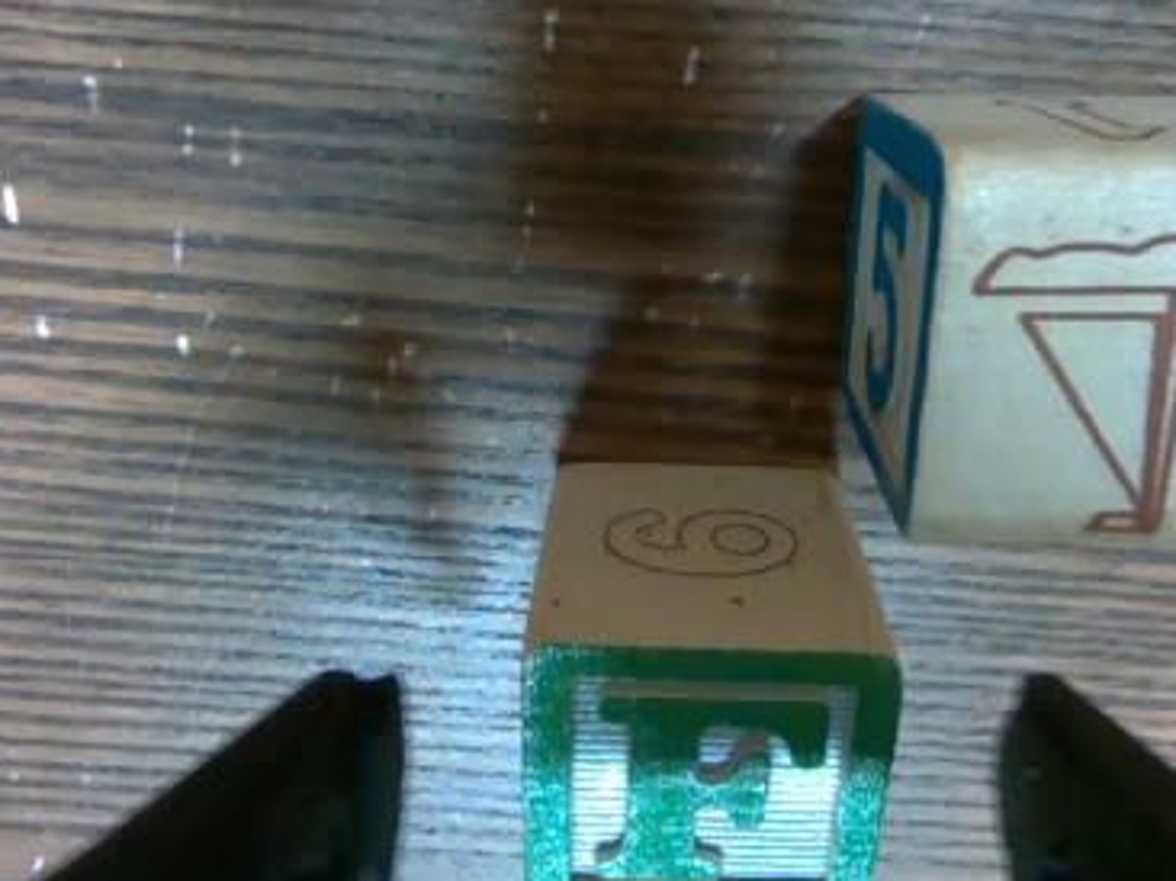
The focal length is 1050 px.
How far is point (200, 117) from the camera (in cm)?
9.5
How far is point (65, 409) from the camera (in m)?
0.11
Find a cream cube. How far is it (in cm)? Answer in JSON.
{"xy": [1122, 245], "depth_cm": 6.9}
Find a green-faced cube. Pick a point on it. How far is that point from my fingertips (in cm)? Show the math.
Where the fingertips would meet: at (654, 735), depth ≈ 9.5 cm
Green-faced cube: at (708, 635), depth ≈ 8.2 cm
Forward = object depth - fingertip depth = 8.2 - 9.5 = -1.3 cm
Right of the fingertips ≈ 0.4 cm
Down from the fingertips ≈ -1.3 cm
Total distance = sqrt(forward^2 + right^2 + down^2) = sqrt((-1.3)^2 + 0.4^2 + (-1.3)^2) = 1.9 cm
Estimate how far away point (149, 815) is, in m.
0.07
